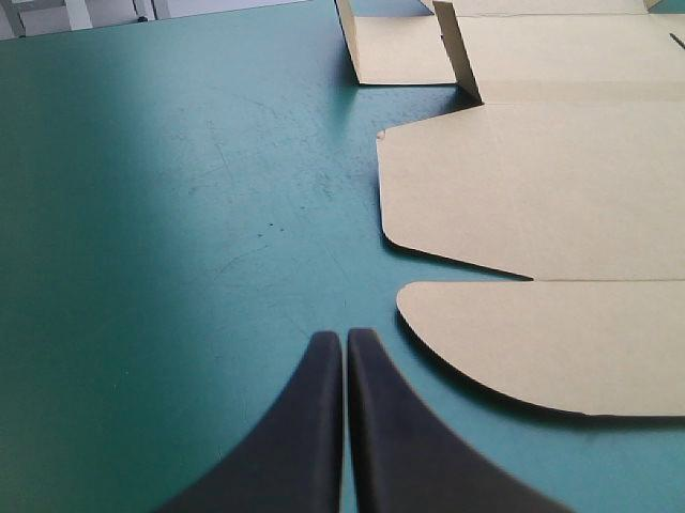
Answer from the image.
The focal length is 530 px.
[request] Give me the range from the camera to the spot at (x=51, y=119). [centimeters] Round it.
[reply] It's about 52 cm away.
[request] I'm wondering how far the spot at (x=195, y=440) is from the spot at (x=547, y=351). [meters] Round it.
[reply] I get 0.21 m.
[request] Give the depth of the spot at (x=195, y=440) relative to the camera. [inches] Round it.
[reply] About 11 in.
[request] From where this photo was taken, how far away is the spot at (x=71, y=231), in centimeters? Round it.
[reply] 40 cm.
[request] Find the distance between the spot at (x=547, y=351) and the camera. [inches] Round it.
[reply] 13 in, roughly.
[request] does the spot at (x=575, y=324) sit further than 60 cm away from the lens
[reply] No
